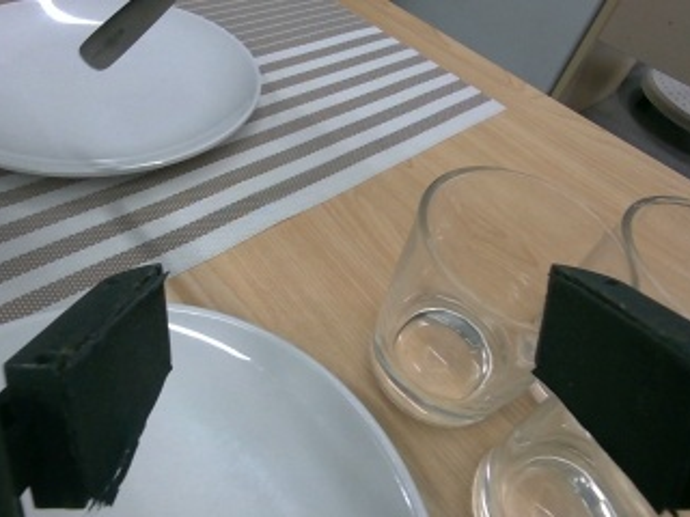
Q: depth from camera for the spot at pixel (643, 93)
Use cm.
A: The depth is 186.4 cm.
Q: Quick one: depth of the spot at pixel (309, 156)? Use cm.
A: Around 29.6 cm.
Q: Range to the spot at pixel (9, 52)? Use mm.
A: Maybe 292 mm.
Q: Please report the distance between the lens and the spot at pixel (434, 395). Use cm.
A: Its depth is about 19.3 cm.
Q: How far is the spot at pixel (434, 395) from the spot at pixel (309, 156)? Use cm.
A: I get 16.9 cm.
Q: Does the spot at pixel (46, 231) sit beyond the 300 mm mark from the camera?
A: No.
